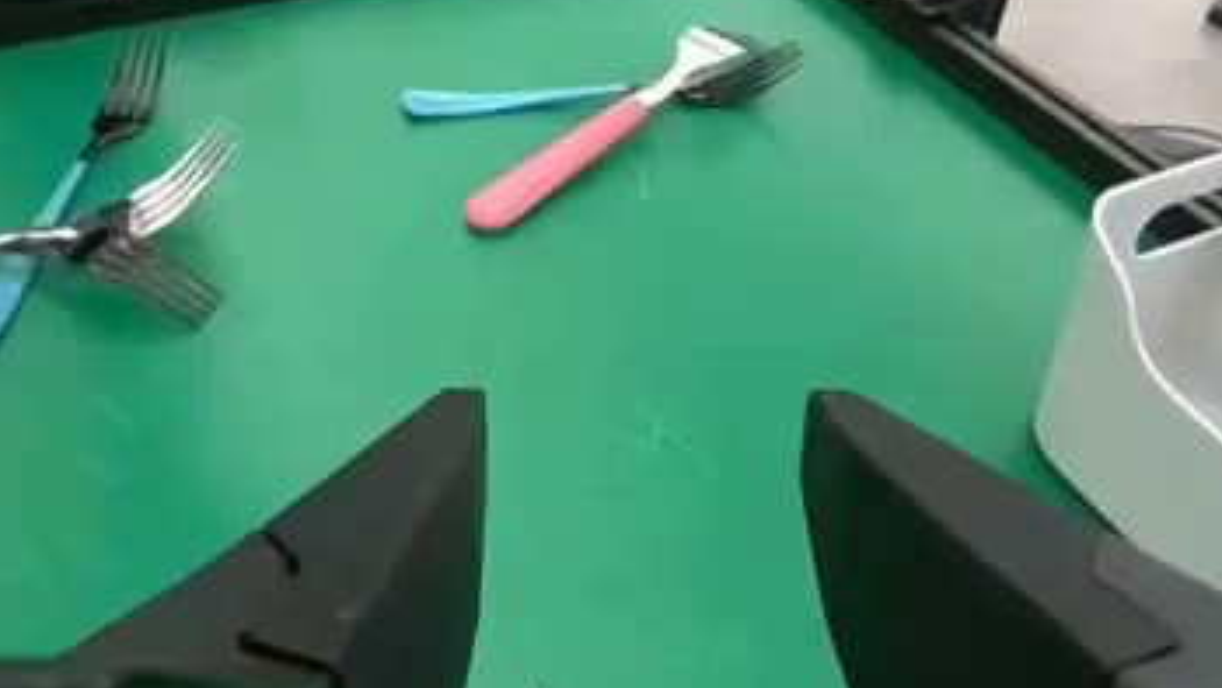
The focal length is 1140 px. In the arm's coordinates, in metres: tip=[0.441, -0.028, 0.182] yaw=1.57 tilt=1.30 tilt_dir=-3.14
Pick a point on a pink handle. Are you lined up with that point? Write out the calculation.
Pink handle: pixel (549, 169)
Spot straight below the gripper: below the image
Gap right in the image ≈ -0.008 m
Gap up in the image ≈ 0.292 m
Image right, in the arm's axes = (cos(yaw), sin(yaw)) = (cos(1.57), sin(1.57)) = (0.001, 1.000)
Image up, in the arm's axes = (-sin(yaw), cos(yaw)) = (-1.000, 0.001)
Move = gap right · image right + gap up · image up = -0.008 · (0.001, 1.000) + 0.292 · (-1.000, 0.001) = (-0.292, -0.008) m
Goal = tip + move = (0.441, -0.028) + (-0.292, -0.008) = (0.149, -0.036) m
Distance to move = √((-0.292)² + (-0.008)²) = 0.292 m
Lined up (within 0.02 m)? 0.292 ≥ 0.02, so no
